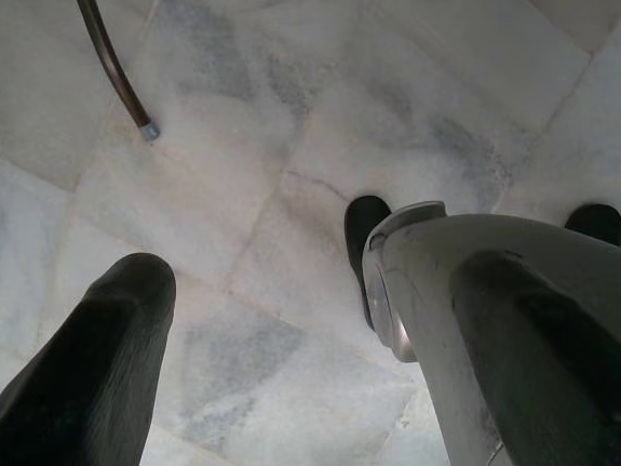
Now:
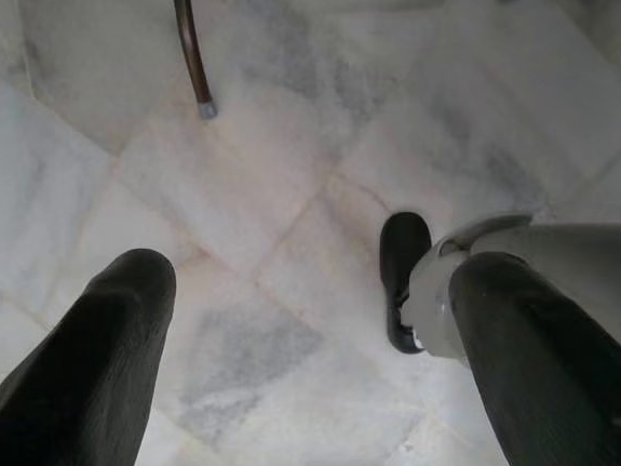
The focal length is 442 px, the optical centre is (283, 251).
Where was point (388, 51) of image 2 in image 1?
[316, 39]
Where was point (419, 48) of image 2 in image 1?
[346, 29]
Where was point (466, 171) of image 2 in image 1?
[414, 145]
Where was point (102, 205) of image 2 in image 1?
[68, 242]
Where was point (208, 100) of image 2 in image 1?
[147, 121]
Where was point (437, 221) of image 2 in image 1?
[396, 200]
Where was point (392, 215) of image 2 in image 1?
[351, 202]
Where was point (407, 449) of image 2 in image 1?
[404, 425]
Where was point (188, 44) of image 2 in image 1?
[114, 73]
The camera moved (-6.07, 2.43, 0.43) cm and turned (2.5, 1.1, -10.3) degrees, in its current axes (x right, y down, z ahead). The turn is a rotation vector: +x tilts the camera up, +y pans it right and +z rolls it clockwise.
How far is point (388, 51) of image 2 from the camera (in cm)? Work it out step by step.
Same point in image 1: (316, 39)
Lens distortion: small
Corrected for the turn = (316, 39) rotated by (-2.5, -1.1, 10.3) degrees = (342, 71)
Parallax in x = 342 - 388 = -46 px
Pixels from centre = 342 - 283 = 59 px
Depth = (focal length * move right - pixels from centre * move ahead) / parallax = (442 * (-6.07) - 59 * 0.43) / (-46) = (-2682.94 - 25.37) / (-46) = -2708.31 / (-46) = 58.9 cm
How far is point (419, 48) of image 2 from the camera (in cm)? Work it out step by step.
Same point in image 1: (346, 29)
Lens distortion: small
Corrected for the turn = (346, 29) rotated by (-2.5, -1.1, 10.3) degrees = (372, 67)
Parallax in x = 372 - 419 = -47 px
Pixels from centre = 372 - 283 = 89 px
Depth = (focal length * move right - pixels from centre * move ahead) / parallax = (442 * (-6.07) - 89 * 0.43) / (-47) = (-2682.94 - 38.27) / (-47) = -2721.21 / (-47) = 57.9 cm
